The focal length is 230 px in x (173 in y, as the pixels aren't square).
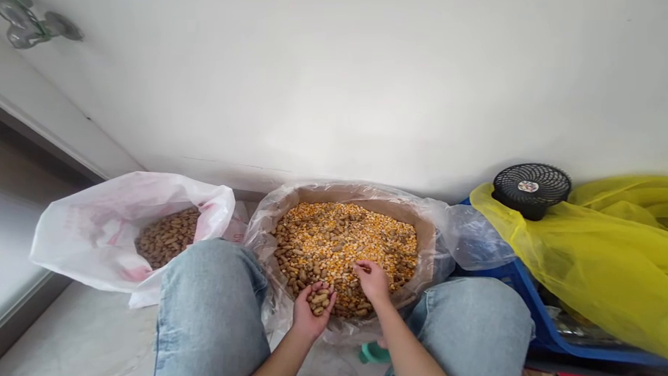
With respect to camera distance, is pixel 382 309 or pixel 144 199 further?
pixel 144 199

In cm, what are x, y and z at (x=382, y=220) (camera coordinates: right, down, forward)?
(16.5, 14.8, 79.1)

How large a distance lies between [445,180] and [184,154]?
0.80 metres

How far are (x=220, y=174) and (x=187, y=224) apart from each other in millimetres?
250

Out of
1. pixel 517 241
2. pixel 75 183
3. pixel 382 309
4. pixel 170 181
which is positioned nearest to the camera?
pixel 382 309

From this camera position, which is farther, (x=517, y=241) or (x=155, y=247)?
(x=155, y=247)

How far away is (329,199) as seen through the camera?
30.26 inches

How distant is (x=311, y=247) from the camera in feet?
1.98

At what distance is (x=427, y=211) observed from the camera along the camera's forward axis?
630 mm

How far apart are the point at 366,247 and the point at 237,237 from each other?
0.44 meters

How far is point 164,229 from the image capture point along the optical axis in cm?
76.3

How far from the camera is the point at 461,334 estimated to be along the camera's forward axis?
0.33 metres

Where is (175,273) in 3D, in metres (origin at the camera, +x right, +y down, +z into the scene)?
(-0.227, 0.163, 0.329)

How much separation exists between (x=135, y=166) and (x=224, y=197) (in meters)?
0.42

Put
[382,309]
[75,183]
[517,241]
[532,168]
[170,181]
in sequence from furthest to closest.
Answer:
[75,183] > [170,181] > [532,168] > [517,241] > [382,309]

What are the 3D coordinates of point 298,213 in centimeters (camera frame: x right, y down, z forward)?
(-11.5, 11.0, 76.0)

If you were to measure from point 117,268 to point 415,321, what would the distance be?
2.140 ft

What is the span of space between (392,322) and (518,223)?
0.36 metres

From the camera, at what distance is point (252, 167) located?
28.89 inches

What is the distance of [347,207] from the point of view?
79.1 cm

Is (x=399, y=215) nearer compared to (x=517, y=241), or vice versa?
(x=517, y=241)

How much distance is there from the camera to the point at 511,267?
0.49 m

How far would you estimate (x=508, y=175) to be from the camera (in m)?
0.59
